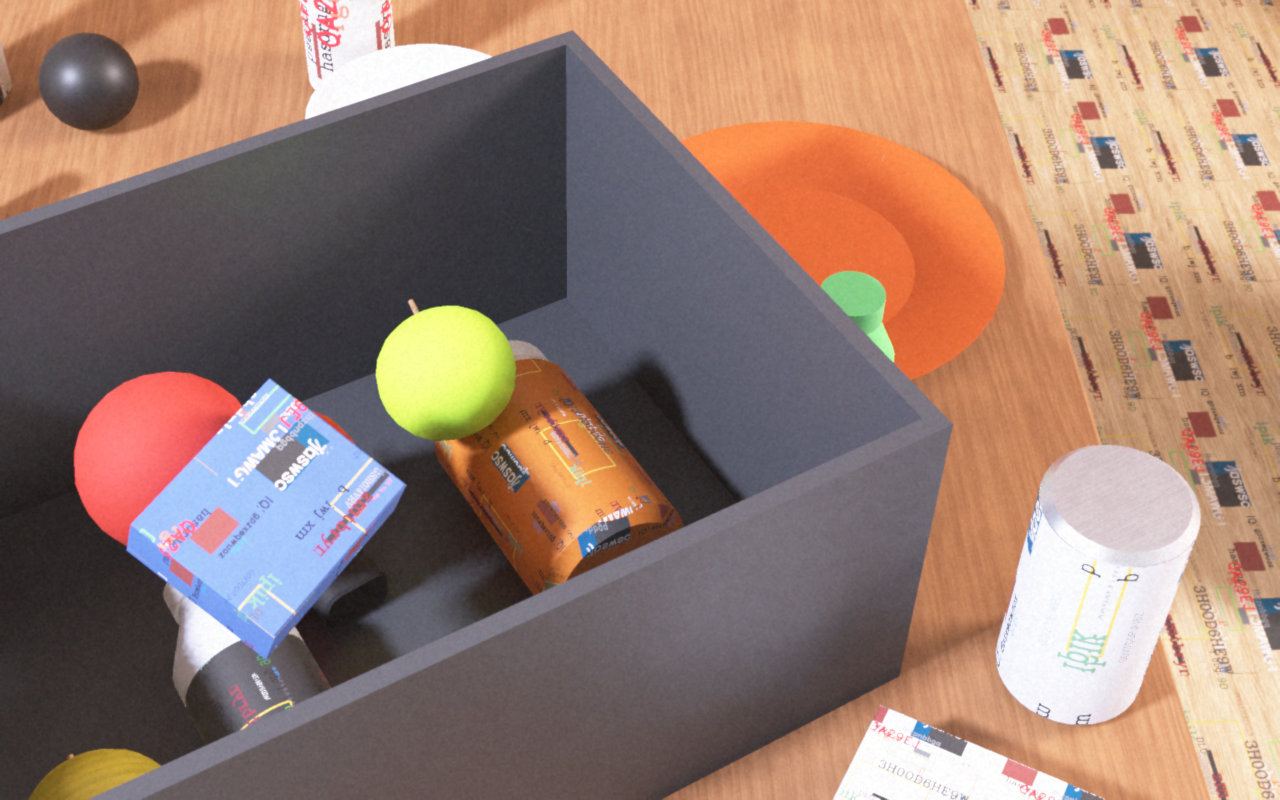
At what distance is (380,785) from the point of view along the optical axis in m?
0.693

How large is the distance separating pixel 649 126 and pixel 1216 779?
1.236 meters

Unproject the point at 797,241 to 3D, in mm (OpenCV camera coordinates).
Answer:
(89, -89, 1067)

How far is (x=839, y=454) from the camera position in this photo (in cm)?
82.0

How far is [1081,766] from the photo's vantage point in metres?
0.838

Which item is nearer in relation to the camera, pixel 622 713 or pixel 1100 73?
pixel 622 713

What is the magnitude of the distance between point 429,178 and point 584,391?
0.464 feet

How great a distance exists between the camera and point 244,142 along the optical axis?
85.4cm

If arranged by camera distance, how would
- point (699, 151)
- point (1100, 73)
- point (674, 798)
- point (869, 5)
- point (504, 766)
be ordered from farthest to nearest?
point (1100, 73) > point (869, 5) > point (699, 151) > point (674, 798) > point (504, 766)

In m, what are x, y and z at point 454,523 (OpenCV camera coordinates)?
(-0.090, 0.060, 0.921)

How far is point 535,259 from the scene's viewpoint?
999mm

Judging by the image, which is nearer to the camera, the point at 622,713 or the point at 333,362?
the point at 622,713

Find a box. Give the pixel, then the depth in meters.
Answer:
(265, 518), 0.728 meters

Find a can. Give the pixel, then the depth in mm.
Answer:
[1095, 582], 777 mm

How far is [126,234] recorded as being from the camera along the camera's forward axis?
844 millimetres

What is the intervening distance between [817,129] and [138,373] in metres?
0.432

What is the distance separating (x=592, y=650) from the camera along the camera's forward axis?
71.1 centimetres

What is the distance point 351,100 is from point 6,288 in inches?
12.96

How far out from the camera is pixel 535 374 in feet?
2.919
